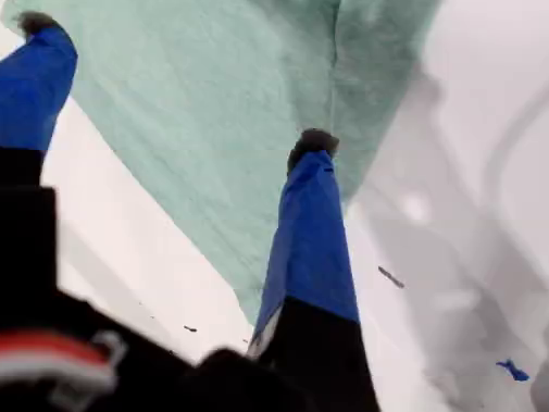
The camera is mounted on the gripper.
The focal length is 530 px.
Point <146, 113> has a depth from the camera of 31.1 centimeters.
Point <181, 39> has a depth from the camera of 27.9 centimeters.
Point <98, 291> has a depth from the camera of 39.6 centimeters.
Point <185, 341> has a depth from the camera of 36.7 centimeters.
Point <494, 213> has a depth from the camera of 23.0 centimeters.
